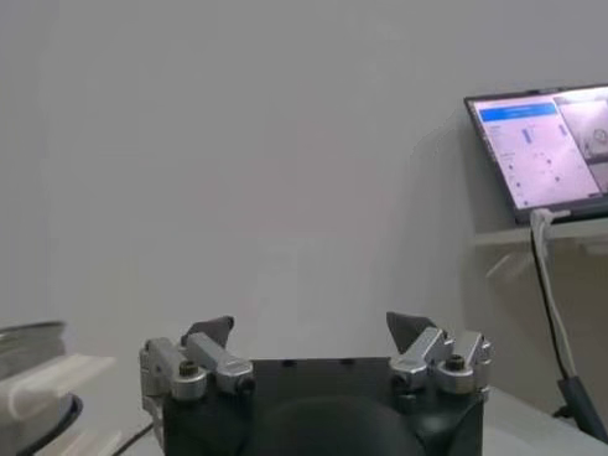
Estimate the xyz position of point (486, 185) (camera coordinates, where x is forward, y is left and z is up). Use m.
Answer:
(0.758, -0.337, 0.079)

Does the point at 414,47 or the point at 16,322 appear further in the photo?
the point at 414,47

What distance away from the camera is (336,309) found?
70.3cm

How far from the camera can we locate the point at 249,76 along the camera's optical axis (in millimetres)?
709

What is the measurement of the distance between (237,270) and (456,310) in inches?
15.59

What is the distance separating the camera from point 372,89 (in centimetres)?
74.2

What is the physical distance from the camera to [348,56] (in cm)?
74.0

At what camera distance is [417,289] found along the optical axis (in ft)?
2.378

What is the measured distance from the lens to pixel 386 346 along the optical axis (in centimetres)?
70.9

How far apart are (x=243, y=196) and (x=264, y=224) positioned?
6.0cm

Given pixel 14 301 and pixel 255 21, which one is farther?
pixel 255 21

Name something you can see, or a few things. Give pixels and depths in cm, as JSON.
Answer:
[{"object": "side handle", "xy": [47, 382], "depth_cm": 25.1}]

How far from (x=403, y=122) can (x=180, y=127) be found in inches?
15.49

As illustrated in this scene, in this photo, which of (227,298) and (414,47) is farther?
(414,47)

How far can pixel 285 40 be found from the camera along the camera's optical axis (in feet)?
2.376

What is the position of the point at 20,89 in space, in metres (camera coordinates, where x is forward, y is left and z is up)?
(0.651, 0.458, 0.223)

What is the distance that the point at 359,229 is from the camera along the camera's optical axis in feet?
2.357

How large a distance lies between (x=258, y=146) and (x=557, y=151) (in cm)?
52.3
